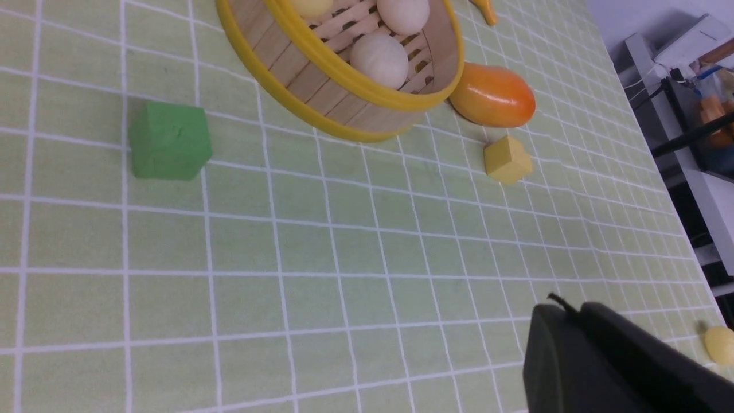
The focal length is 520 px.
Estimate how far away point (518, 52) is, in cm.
76.5
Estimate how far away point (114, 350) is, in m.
0.279
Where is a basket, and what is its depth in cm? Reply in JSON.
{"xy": [291, 49], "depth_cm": 37.7}
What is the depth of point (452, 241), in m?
0.497
